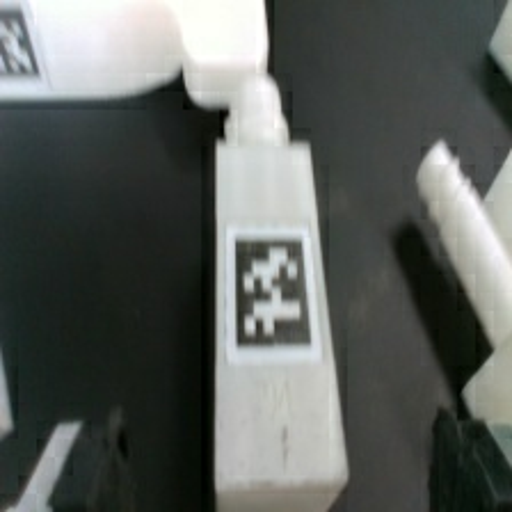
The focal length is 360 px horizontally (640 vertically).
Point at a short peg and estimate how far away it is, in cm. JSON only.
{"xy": [259, 104], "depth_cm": 12.8}
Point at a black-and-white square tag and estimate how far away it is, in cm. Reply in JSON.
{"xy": [275, 298], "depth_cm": 9.6}
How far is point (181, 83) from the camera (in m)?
0.161
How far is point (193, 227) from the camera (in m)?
0.138
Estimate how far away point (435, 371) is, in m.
0.127
